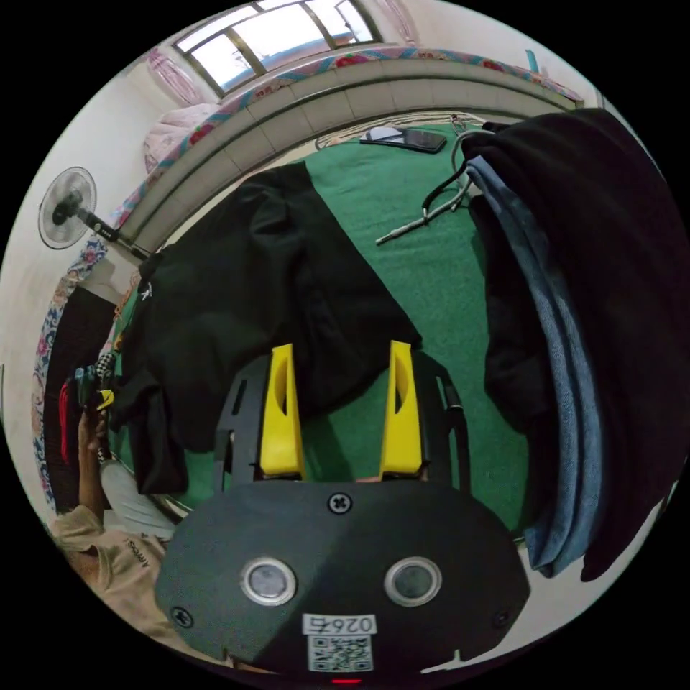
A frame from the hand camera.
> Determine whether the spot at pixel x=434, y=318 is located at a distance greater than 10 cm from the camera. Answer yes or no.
yes
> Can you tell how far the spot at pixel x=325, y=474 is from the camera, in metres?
0.22 m
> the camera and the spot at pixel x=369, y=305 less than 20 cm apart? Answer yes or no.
no
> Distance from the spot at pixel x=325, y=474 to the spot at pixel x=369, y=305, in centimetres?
22 cm
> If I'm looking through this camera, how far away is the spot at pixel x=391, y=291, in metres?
0.26 m
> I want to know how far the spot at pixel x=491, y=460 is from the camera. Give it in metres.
0.17 m
